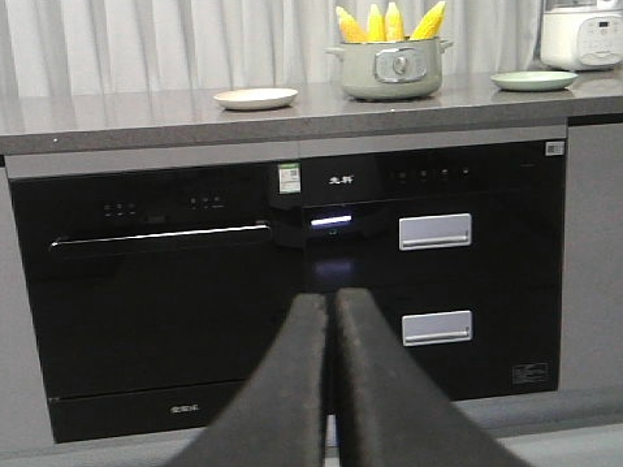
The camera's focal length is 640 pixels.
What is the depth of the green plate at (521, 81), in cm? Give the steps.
True span ~ 18.2 cm
Edge pixels: (492, 81), (574, 81)
Span in the image = 574 - 492 = 82 px
Depth = focal length * true span / span in the image = 640 * 18.2 / 82 = 142.0 cm
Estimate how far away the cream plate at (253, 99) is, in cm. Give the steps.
True span ~ 17.7 cm
Edge pixels: (215, 101), (294, 98)
Span in the image = sqrt((294 - 215)**2 + (101 - 98)**2) = 79 px
Depth = focal length * true span / span in the image = 640 * 17.7 / 79 = 143.4 cm
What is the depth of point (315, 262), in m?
1.410
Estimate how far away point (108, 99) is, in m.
1.732
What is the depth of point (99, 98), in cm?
177.3
